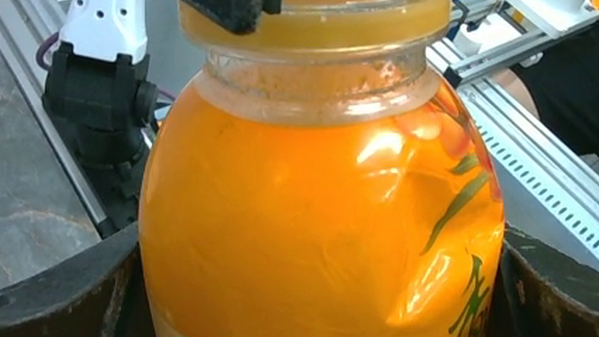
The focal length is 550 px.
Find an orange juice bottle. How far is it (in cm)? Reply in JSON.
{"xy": [321, 219], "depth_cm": 7.0}
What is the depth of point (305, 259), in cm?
7.0
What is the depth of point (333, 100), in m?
0.074
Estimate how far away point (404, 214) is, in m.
0.074
